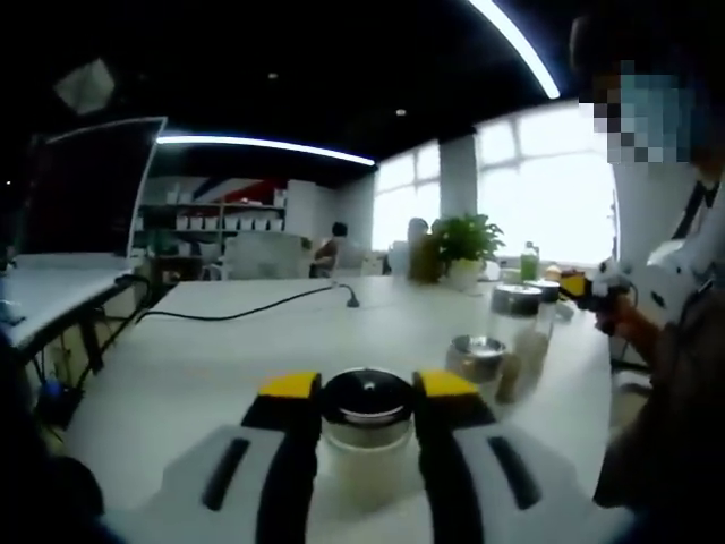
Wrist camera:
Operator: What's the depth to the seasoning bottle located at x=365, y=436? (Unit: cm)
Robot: 8.2 centimeters
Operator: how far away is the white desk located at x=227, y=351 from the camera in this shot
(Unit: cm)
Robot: 28.6 centimeters
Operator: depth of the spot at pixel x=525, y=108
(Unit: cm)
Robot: 186.0 centimeters
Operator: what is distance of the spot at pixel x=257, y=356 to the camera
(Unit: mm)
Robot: 291 millimeters
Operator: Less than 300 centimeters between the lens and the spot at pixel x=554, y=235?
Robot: yes
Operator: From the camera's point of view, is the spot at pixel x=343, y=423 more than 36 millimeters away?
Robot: yes
